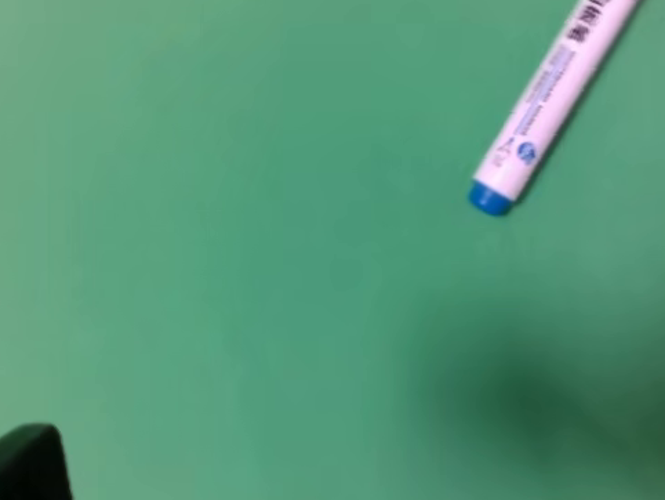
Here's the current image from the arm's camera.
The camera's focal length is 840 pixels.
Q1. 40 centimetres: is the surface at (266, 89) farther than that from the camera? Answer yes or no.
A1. no

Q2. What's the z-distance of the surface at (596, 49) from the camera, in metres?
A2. 0.274 metres

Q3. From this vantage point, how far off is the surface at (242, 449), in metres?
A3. 0.307 metres

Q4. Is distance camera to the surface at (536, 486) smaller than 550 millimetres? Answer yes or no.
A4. yes

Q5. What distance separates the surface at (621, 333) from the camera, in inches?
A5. 11.7 inches

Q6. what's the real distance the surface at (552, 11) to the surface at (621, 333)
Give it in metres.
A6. 0.116 metres

